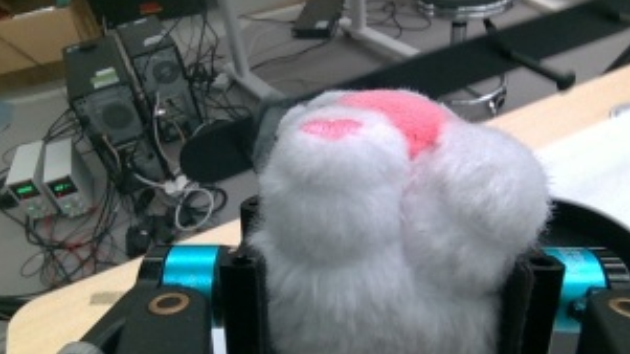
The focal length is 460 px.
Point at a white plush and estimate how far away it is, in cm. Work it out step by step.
Location: (384, 269)
Endpoints: (260, 208), (499, 297)
Size in pixels = √((499 − 260)² + (297 − 208)²) = 255 px
Actual size ≈ 4.5 cm
Depth = focal length × actual size ÷ size in pixels = 460 × 4.5 ÷ 255 = 8.1 cm
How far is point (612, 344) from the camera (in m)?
0.063
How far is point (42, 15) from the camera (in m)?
1.909
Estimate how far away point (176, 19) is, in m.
2.485
